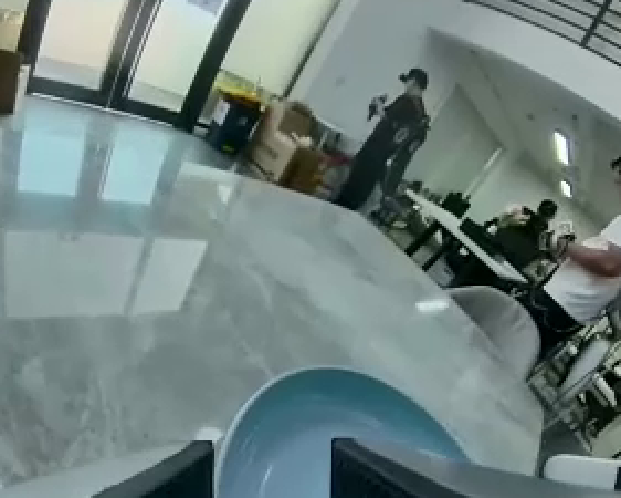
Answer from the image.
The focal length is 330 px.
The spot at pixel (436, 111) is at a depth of 4.761 meters.
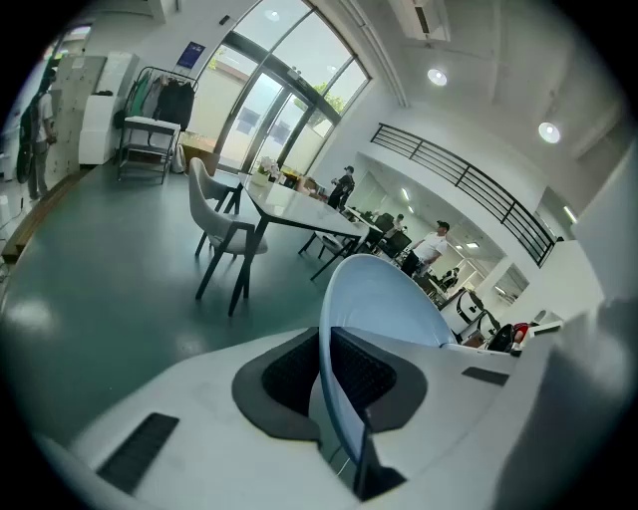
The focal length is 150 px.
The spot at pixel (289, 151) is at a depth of 3.427 meters.
